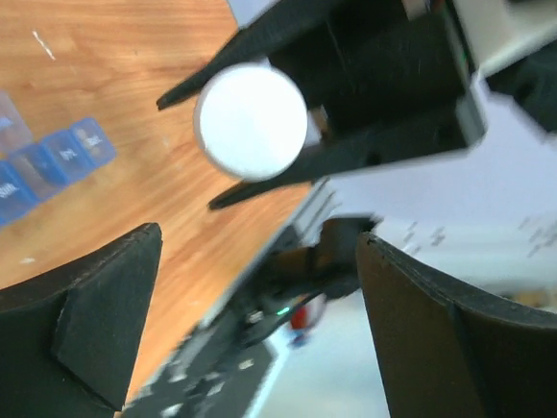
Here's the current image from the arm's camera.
Depth to the white cap, please. (Unit: cm) Leave out the unit. 13.8
How far left or right of the fingertips is the white cap in cm? Leave out the unit. Positive means right. -0.3
